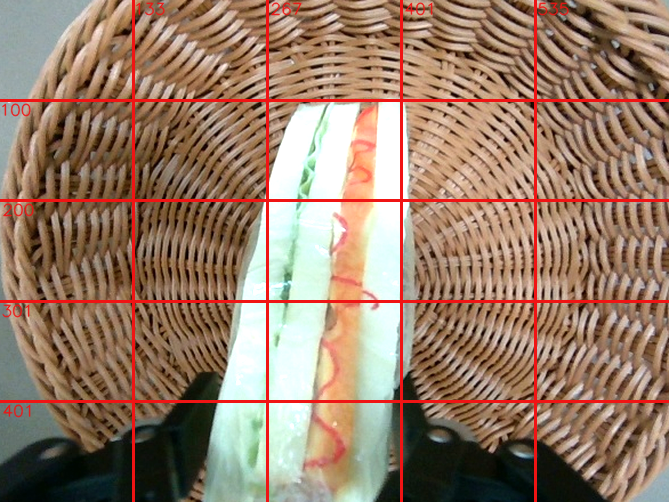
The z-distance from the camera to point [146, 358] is 23.1 centimeters.
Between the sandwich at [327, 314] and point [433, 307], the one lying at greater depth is point [433, 307].
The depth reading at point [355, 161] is 15.4 centimeters.
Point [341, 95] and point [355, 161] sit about 6.0 centimeters from each other.
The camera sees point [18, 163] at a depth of 17.1 centimeters.
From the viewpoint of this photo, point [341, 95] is 20.0 centimeters away.
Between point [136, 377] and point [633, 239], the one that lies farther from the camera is point [136, 377].
